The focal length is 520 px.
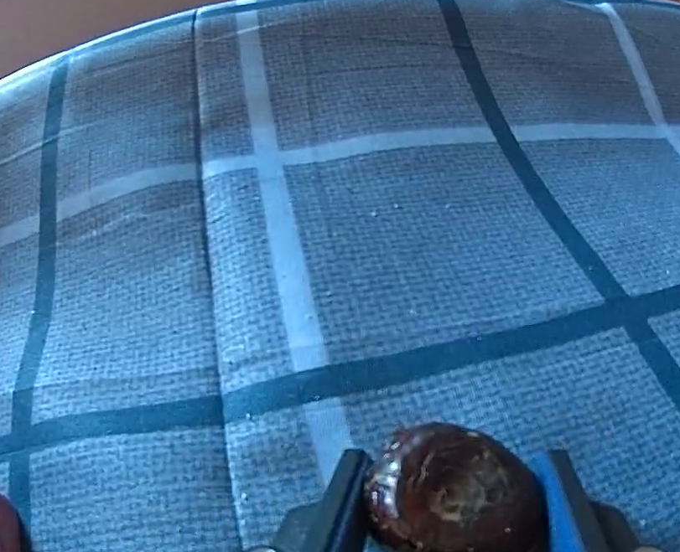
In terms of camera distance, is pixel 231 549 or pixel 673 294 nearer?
pixel 231 549

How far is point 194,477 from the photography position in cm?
12.7

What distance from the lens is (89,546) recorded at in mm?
114

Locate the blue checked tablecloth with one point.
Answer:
(386, 181)

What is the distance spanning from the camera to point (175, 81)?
225 mm

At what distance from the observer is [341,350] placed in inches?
5.82

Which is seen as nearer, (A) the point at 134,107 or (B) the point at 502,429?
(B) the point at 502,429

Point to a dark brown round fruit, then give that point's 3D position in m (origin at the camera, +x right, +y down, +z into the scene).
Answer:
(453, 516), at (0.021, 0.046, 0.089)

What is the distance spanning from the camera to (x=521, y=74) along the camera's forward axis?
234 mm

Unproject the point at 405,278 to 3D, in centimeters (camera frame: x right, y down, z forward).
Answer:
(2.1, 0.1, 16.6)

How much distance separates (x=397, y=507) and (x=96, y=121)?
21.6 centimetres

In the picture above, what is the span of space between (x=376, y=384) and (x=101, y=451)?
85 millimetres

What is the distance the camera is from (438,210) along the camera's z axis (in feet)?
0.62

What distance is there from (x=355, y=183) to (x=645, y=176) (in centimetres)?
13.4

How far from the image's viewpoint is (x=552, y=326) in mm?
150

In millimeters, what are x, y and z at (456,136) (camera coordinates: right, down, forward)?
(48, -61, 214)

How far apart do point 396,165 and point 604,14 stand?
17.5cm

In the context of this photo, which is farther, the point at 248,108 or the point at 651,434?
the point at 248,108

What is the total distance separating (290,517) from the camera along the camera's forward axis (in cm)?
9.3
